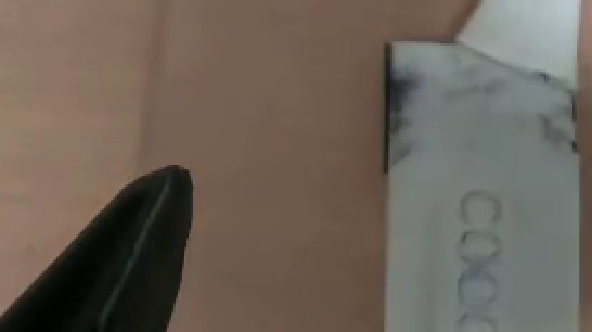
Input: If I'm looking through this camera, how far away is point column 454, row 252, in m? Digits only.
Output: 0.159
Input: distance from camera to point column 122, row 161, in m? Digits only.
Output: 0.189
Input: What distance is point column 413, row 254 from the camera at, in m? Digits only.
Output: 0.163
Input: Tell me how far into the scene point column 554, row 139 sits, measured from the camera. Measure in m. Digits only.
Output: 0.164
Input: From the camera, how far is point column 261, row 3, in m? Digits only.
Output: 0.196
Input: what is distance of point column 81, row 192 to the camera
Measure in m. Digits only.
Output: 0.188
